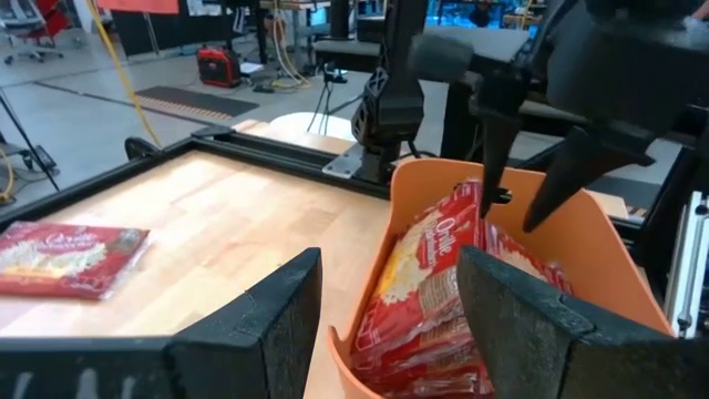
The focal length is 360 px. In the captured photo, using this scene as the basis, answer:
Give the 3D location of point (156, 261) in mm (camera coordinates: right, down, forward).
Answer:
(-232, 67, 412)

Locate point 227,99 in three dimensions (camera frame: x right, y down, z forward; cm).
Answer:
(-134.7, -107.7, 371.9)

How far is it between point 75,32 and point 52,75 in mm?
1350

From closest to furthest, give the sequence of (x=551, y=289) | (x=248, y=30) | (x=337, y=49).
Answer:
(x=551, y=289), (x=337, y=49), (x=248, y=30)

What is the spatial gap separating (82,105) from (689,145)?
437.6 cm

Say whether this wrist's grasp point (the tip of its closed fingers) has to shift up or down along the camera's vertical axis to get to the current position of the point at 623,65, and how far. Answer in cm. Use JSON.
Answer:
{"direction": "up", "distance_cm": 7.2}

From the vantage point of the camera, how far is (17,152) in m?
2.337

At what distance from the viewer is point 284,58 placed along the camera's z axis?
4.583 m

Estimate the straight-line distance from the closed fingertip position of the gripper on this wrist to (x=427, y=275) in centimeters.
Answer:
12.8

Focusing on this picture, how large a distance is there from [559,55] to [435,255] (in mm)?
134

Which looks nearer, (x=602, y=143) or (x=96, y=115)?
(x=602, y=143)

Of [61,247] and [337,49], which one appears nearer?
[61,247]

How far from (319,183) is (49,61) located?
594.4cm

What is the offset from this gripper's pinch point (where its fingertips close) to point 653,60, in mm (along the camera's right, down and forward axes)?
(100, -72, 23)

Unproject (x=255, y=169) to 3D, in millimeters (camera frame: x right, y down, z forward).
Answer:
(-174, -58, 614)

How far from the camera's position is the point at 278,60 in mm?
4632

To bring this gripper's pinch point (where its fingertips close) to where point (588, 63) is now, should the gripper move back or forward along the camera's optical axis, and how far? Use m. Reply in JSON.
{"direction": "forward", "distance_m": 0.032}

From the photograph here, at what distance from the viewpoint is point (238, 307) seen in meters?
0.068

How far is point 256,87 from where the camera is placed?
416.4 cm

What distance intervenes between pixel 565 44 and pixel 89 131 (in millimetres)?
3591

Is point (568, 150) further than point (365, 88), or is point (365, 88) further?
point (365, 88)

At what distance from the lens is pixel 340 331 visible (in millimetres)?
336

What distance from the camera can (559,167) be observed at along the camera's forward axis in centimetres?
21.2

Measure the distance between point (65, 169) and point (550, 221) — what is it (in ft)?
9.521

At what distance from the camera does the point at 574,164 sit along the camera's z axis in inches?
8.05

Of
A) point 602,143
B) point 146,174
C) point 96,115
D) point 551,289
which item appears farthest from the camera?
point 96,115

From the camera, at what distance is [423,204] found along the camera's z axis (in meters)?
0.364
